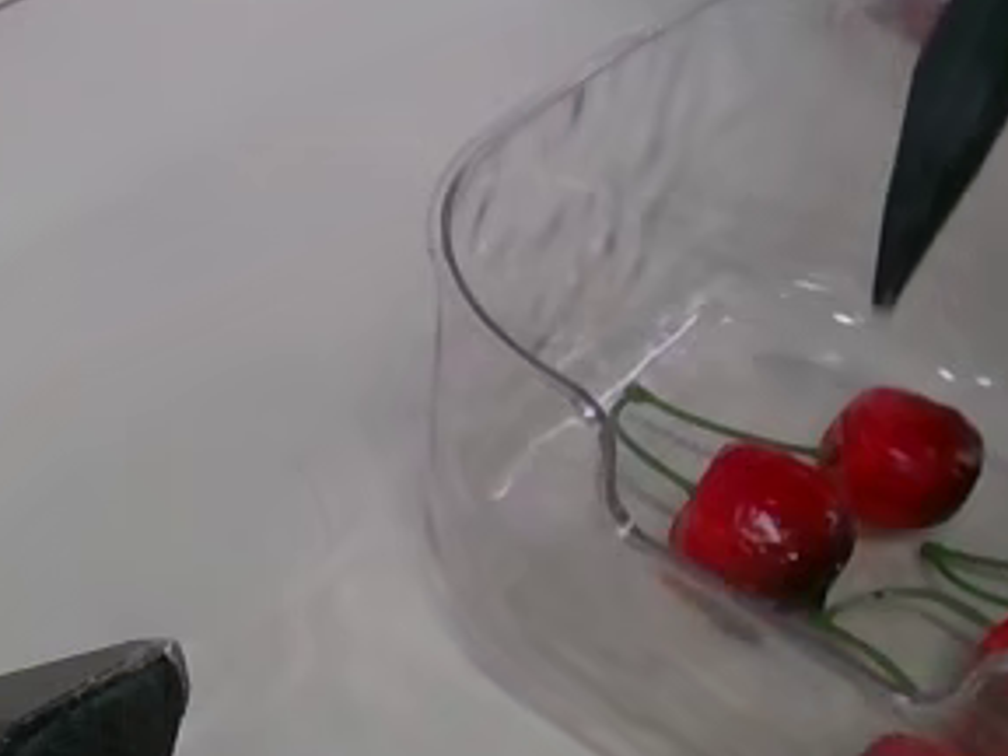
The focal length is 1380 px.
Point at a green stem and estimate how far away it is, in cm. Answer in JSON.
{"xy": [635, 393], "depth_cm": 29.3}
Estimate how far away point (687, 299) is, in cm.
31.3
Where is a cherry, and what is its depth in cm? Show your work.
Location: (904, 453)
Edge pixels: (847, 405), (954, 511)
Apparent span = sqrt((954 - 847)^2 + (511 - 405)^2) = 151 px
Real span ≈ 2.9 cm
Depth = focal length * real span / apparent span = 1380 * 2.9 / 151 = 26.5 cm
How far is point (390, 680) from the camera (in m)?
0.237
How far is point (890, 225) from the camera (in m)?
0.270
